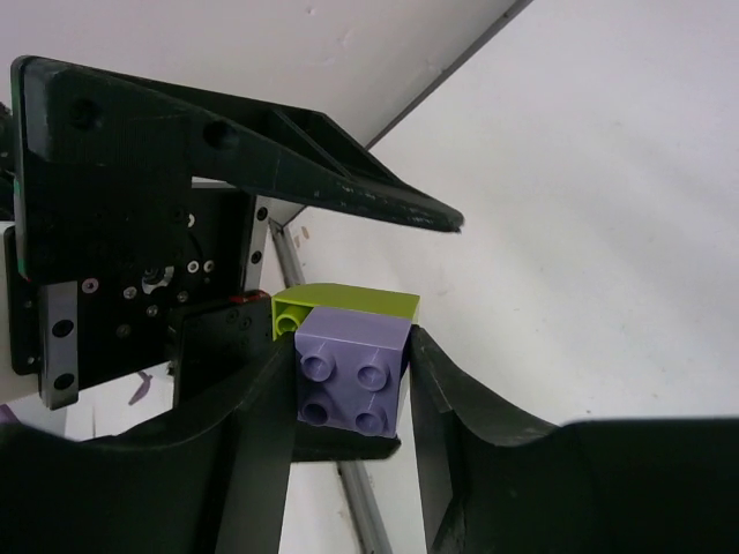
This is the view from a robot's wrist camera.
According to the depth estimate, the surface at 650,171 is 0.404 metres from the camera.
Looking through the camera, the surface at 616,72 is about 0.465 metres away.
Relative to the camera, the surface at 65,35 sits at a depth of 0.512 metres.
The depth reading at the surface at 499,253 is 0.466 metres.
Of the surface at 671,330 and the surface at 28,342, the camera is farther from the surface at 671,330.
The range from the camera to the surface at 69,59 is 0.528 metres.
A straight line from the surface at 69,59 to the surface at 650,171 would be 0.636 metres long.
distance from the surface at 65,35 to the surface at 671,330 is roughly 0.679 metres
